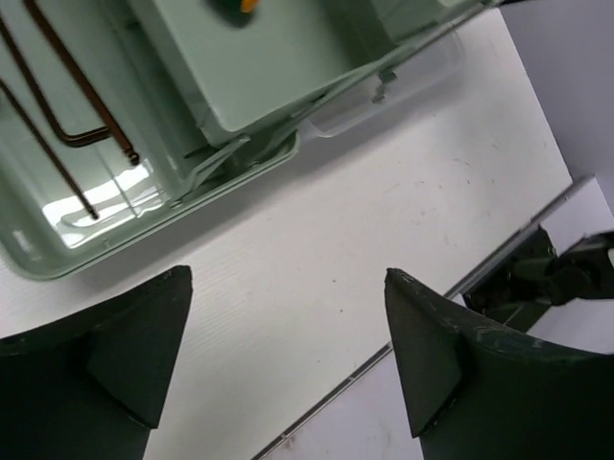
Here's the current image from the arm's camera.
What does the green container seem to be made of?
Smooth, shiny plastic

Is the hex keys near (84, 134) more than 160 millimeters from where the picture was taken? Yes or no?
Yes.

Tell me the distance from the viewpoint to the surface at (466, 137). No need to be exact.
~538 millimeters.

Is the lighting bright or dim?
The lighting is fairly dim, with a bright reflection at the left.

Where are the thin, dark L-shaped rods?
In the green container

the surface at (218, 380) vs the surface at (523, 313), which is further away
The surface at (523, 313).

